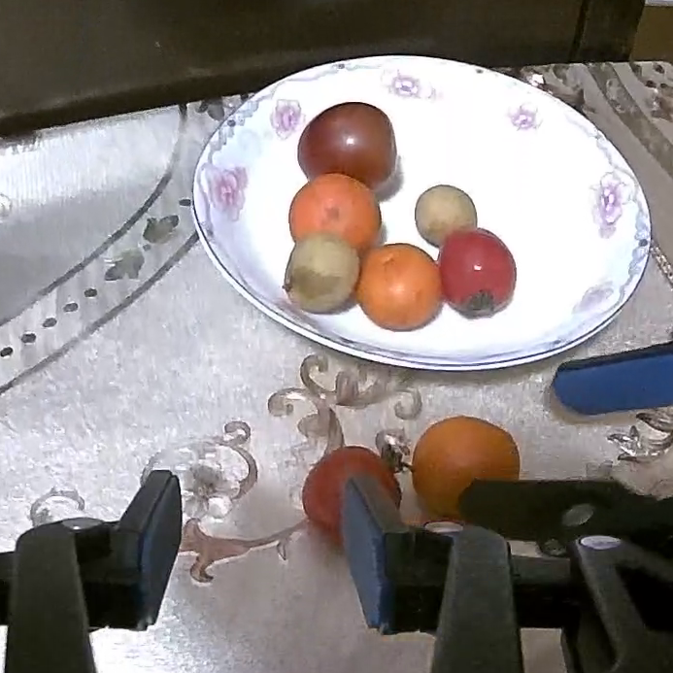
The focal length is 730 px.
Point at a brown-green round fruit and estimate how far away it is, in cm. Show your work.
Pixel: (322, 264)
Edges: (289, 262), (356, 284)
Span in the image = sqrt((356 - 289)^2 + (284 - 262)^2) = 71 px
Physical span: about 2.4 cm
Distance = focal length * physical span / span in the image = 730 * 2.4 / 71 = 24.7 cm
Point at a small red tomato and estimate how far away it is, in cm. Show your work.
Pixel: (474, 259)
Edges: (471, 229), (484, 316)
Span in the image = sqrt((484 - 471)^2 + (316 - 229)^2) = 88 px
Physical span: about 3.1 cm
Distance = focal length * physical span / span in the image = 730 * 3.1 / 88 = 25.7 cm
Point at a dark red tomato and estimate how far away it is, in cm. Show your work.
Pixel: (350, 141)
Edges: (301, 134), (395, 150)
Span in the image = sqrt((395 - 301)^2 + (150 - 134)^2) = 95 px
Physical span: about 3.9 cm
Distance = focal length * physical span / span in the image = 730 * 3.9 / 95 = 30.0 cm
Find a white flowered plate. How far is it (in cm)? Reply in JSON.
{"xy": [544, 176], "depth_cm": 30.1}
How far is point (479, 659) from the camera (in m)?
0.067
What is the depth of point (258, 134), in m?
0.309
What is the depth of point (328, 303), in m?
0.249
